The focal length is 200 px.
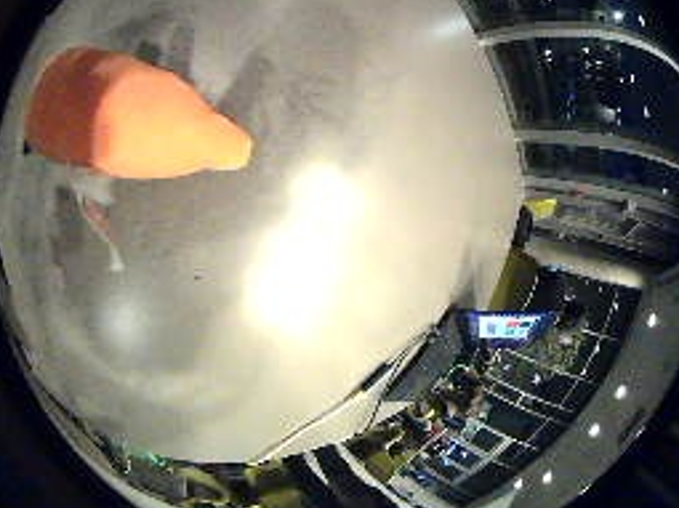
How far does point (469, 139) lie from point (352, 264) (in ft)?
0.96

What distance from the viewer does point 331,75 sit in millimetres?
117

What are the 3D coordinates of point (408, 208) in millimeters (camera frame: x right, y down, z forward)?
(82, -51, 222)

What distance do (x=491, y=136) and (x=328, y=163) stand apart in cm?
40.8

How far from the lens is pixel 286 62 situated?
97mm

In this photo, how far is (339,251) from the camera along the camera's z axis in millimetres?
185

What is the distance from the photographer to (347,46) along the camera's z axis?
0.11 m

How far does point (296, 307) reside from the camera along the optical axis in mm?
180

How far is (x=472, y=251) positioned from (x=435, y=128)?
30.9cm

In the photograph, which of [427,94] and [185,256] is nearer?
[185,256]

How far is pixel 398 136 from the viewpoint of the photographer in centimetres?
17.6

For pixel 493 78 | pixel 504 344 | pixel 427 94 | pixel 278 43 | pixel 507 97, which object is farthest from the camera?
pixel 507 97

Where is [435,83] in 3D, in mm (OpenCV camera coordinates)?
(125, -212, 178)

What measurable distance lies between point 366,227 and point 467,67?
1.116 ft

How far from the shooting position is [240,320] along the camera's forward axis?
0.502 ft

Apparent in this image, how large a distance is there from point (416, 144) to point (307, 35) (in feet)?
0.53

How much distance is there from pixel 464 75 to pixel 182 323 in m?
0.48

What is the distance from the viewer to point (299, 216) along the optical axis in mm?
151

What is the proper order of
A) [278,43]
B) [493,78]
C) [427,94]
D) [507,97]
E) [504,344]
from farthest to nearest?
1. [507,97]
2. [504,344]
3. [493,78]
4. [427,94]
5. [278,43]

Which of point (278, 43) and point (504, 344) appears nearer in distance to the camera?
point (278, 43)

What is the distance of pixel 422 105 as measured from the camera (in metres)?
0.18

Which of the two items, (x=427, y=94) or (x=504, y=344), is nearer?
(x=427, y=94)

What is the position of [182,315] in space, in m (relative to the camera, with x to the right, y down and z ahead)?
(-0.115, 0.051, 0.124)
